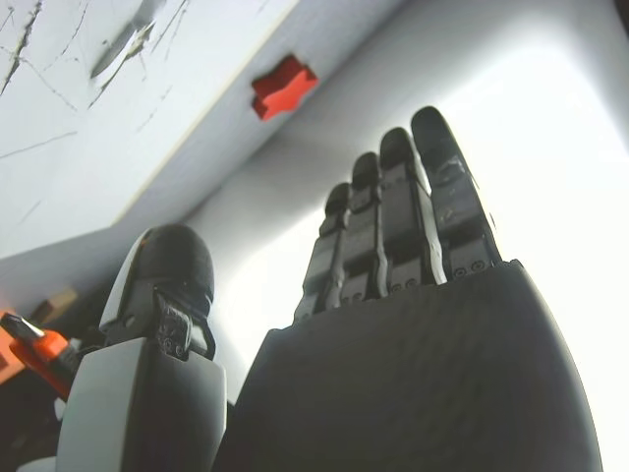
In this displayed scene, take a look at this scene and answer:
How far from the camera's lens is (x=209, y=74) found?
0.648 feet

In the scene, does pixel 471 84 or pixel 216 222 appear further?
pixel 216 222

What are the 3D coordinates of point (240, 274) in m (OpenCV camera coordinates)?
(-0.136, 0.033, 0.456)

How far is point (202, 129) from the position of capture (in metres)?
0.255

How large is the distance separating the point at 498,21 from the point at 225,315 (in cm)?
47.9

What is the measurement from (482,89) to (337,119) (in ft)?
0.486

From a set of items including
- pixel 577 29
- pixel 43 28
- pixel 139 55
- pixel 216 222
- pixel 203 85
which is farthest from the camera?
pixel 216 222

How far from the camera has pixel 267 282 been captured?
1.477ft

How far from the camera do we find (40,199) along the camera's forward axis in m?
0.195

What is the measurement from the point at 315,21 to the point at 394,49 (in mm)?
124

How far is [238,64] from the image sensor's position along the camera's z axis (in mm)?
209

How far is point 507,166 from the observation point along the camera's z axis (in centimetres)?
33.3

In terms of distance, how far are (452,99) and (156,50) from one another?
27.0 cm

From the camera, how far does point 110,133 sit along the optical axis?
7.19 inches

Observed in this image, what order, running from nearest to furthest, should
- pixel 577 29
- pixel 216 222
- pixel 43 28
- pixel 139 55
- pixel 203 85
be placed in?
1. pixel 43 28
2. pixel 139 55
3. pixel 203 85
4. pixel 577 29
5. pixel 216 222

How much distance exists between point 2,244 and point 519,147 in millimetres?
434

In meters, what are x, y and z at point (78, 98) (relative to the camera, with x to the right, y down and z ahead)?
(-0.118, -0.069, 0.145)

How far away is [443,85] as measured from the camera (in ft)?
1.051

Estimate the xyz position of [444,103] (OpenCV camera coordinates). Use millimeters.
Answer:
(108, -148, 324)

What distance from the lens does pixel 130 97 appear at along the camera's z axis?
16.8 centimetres

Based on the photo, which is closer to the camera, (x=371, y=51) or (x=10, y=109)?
(x=10, y=109)

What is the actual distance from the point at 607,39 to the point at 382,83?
202mm

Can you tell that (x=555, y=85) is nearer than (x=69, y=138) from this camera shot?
No
